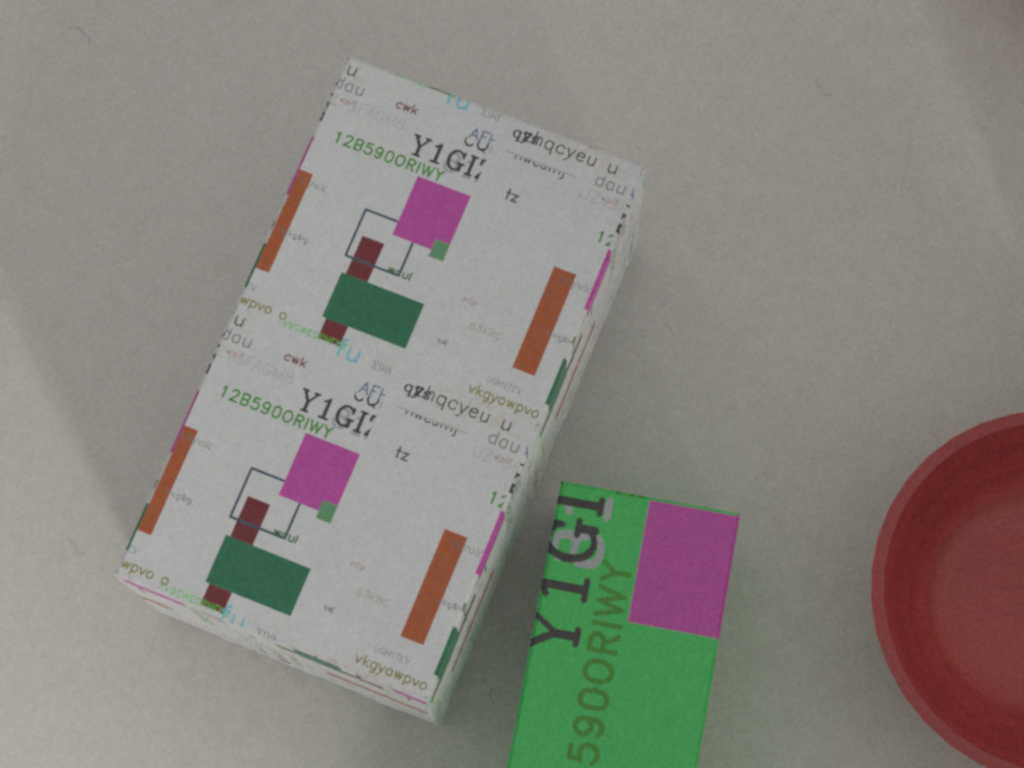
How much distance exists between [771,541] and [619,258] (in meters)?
0.080

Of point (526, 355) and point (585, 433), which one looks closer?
point (526, 355)

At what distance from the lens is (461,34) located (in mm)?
558

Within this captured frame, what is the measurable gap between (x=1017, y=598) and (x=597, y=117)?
0.524 feet

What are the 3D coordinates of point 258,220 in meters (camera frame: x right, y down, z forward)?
(-0.064, -0.042, 0.546)

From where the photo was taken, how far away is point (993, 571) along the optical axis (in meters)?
0.518

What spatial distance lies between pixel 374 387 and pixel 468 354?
0.022 meters

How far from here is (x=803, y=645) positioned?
51.8cm

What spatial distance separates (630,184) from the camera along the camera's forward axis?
48.2 centimetres

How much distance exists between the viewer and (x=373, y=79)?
1.606 ft

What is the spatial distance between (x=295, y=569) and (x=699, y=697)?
95 millimetres

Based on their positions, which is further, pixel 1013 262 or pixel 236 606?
pixel 1013 262

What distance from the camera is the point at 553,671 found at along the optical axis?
480 millimetres

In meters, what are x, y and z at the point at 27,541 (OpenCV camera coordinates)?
(-0.119, 0.039, 0.527)

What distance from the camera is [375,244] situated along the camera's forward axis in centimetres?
48.0

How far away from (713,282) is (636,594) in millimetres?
95

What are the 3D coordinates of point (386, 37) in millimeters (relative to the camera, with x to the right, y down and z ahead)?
(-33, -90, 558)

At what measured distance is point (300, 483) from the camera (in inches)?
18.38

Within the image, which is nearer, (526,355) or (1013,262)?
(526,355)

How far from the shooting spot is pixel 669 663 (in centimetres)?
48.1

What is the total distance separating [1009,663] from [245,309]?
0.199 metres
